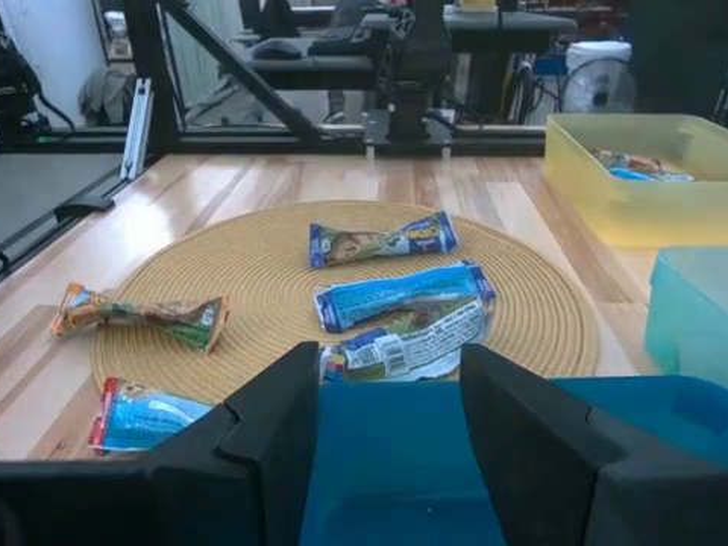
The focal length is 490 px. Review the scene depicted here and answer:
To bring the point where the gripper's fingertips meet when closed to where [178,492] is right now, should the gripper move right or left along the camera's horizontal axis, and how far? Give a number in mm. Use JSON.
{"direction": "left", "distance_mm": 21}

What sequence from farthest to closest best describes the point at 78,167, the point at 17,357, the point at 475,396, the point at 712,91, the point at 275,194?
1. the point at 712,91
2. the point at 78,167
3. the point at 275,194
4. the point at 17,357
5. the point at 475,396

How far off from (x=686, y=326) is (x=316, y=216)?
13.72 inches

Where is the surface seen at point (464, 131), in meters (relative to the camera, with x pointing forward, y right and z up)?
(0.770, 0.155, 0.220)

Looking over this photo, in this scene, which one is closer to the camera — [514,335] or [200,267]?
[514,335]

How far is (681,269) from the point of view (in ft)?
1.072

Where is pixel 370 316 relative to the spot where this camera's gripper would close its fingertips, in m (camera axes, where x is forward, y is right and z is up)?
(0.244, -0.002, -0.012)

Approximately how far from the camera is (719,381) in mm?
271

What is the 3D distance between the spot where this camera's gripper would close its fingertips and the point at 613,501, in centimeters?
5.8

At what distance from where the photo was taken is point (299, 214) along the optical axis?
1.746 feet

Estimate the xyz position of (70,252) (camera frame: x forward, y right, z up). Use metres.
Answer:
(0.458, -0.282, 0.020)

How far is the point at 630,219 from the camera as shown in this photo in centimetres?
46.3

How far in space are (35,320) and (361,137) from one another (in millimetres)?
505

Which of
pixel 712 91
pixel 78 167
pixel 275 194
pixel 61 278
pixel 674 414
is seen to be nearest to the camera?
pixel 674 414

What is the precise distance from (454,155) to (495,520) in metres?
0.588

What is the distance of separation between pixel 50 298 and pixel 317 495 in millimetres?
297

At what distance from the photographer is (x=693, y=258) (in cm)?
32.5

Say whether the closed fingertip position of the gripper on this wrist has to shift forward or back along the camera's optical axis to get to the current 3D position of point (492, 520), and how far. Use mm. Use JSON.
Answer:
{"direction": "forward", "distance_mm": 117}

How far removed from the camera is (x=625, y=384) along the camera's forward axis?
0.722 ft

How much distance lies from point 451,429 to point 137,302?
272 mm

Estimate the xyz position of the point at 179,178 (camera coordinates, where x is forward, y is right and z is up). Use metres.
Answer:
(0.644, -0.246, 0.126)

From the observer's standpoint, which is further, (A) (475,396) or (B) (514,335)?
(B) (514,335)

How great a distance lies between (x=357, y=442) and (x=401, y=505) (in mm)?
38

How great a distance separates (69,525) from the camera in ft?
0.116

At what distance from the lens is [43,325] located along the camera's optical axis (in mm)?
359

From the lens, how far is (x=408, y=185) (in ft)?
2.027

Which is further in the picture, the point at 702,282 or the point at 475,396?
the point at 702,282
